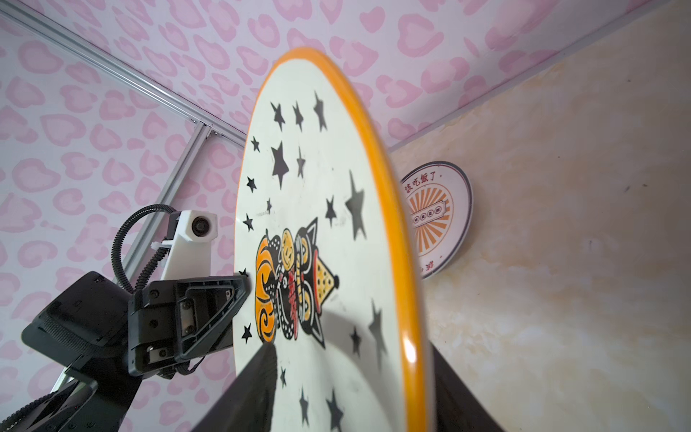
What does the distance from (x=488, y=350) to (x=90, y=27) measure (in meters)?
0.926

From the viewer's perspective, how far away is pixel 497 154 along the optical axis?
30.2cm

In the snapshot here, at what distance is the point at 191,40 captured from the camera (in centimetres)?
48.6

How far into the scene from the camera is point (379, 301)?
6.1 centimetres

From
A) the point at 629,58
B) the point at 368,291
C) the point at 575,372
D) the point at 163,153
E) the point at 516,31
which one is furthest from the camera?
the point at 163,153

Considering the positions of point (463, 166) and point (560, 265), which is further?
point (463, 166)

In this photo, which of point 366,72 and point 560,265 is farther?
point 366,72

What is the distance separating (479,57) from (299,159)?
0.365 metres

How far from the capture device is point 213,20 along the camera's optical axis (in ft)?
1.416

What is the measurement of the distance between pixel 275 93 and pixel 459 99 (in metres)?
0.386

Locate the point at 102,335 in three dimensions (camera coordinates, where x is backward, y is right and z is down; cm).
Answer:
(-23.8, -23.8, 10.9)

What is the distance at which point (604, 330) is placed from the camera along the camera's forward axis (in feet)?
0.567

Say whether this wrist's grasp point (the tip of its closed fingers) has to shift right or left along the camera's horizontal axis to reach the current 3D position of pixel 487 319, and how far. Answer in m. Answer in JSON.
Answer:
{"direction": "right", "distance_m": 0.144}

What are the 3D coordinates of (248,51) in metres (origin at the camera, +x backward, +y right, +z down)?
(-0.466, -0.183, -0.300)

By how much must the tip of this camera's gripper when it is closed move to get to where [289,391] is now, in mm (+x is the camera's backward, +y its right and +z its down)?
(-35, -28, 37)

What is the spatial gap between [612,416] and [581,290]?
0.251ft

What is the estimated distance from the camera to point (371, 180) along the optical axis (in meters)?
0.061

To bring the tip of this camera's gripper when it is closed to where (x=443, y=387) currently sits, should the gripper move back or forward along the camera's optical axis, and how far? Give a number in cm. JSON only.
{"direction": "back", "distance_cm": 2.6}

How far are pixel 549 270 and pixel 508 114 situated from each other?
0.197 metres

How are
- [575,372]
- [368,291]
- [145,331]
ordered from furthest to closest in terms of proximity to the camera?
[145,331], [575,372], [368,291]

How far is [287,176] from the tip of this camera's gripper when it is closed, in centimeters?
8.7

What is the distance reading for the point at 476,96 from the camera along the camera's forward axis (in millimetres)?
393

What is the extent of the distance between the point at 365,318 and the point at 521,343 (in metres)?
0.220

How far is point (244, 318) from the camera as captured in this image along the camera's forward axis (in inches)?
8.04

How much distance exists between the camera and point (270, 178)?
6.22 inches

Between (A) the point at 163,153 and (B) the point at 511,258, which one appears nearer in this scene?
(B) the point at 511,258

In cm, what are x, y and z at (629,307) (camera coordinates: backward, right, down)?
(-16.8, 19.9, 5.8)
